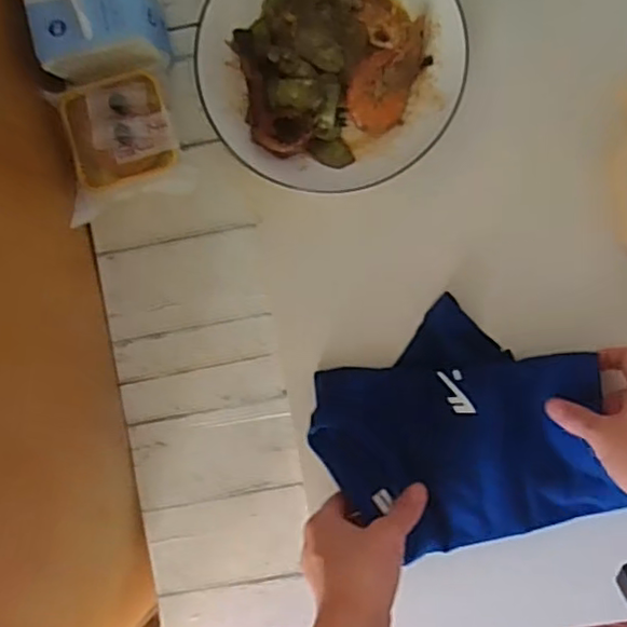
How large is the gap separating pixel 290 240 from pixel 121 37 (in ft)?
0.660

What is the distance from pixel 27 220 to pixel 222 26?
0.209 meters

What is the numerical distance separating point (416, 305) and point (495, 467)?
140 millimetres

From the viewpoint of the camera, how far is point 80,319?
0.527m

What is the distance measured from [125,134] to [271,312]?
18.4 cm

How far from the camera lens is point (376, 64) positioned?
19.98 inches

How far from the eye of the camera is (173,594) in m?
0.568

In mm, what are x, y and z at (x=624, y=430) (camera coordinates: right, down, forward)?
(202, 76, 427)

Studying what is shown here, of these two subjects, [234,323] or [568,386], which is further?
[234,323]

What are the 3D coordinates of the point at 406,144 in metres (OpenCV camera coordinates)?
(0.073, -0.133, 0.525)

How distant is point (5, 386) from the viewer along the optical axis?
428 millimetres

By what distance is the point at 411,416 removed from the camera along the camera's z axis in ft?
1.719

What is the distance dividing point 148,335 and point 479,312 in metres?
0.275

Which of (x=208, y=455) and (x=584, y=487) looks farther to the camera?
(x=208, y=455)

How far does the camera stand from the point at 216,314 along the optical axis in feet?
1.854

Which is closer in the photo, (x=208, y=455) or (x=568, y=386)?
(x=568, y=386)

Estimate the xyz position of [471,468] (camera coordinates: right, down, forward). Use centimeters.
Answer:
(12.3, 12.1, 51.9)

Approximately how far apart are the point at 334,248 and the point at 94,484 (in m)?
0.257

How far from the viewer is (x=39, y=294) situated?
483mm

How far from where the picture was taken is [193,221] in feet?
1.818

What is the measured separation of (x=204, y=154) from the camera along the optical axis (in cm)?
54.3
